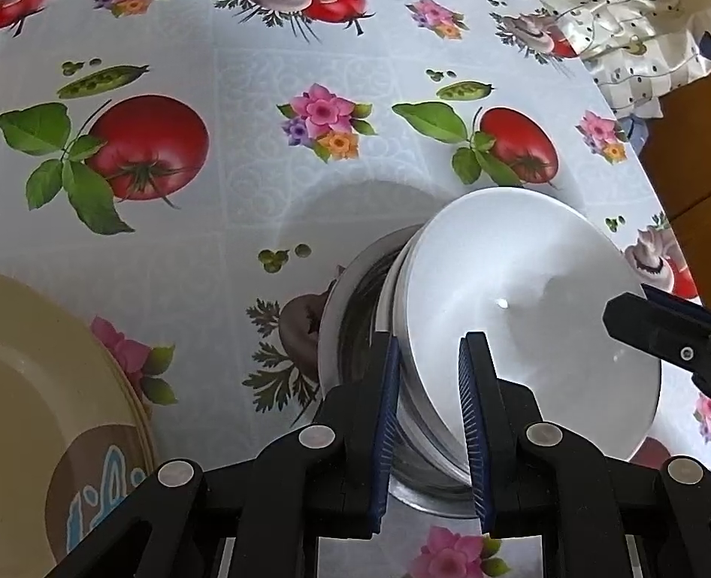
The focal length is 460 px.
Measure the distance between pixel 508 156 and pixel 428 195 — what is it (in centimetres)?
7.9

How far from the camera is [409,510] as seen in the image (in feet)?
0.64

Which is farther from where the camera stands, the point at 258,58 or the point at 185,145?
the point at 258,58

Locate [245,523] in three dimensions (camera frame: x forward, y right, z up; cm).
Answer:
(6.4, -1.8, -3.6)

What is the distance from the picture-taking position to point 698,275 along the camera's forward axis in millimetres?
843

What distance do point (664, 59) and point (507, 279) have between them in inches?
21.78

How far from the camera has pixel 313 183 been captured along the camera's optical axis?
0.786 feet

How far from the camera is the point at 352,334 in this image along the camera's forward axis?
176 mm

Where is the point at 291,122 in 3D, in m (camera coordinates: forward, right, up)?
(0.249, -0.038, 0.093)

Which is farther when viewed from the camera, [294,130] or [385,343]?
[294,130]

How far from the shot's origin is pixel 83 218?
0.19m

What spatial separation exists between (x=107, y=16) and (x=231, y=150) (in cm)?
14.3

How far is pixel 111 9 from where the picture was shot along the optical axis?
236 mm

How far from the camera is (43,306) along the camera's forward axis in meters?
0.15

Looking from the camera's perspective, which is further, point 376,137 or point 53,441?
point 376,137

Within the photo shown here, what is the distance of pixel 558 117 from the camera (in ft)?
1.09

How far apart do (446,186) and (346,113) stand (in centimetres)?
7.6
